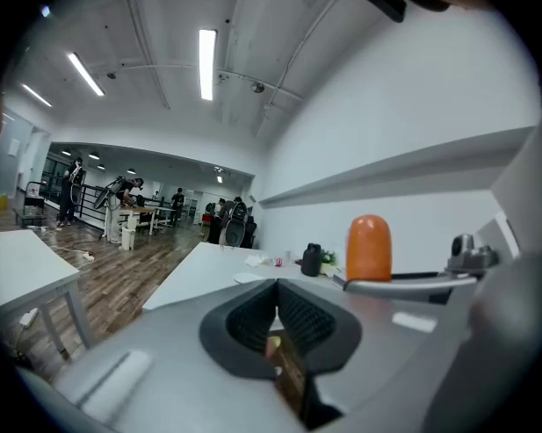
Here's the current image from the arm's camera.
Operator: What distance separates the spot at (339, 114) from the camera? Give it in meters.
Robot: I'd say 0.899 m.
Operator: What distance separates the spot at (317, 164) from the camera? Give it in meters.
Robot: I'd say 1.123 m.
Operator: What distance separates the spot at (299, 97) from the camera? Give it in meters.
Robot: I'd say 1.587 m.
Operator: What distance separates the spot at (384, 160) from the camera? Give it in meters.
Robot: I'd say 0.553 m.
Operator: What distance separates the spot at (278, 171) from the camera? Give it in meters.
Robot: I'd say 2.039 m.
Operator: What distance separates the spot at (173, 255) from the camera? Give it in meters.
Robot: I'd say 2.173 m.
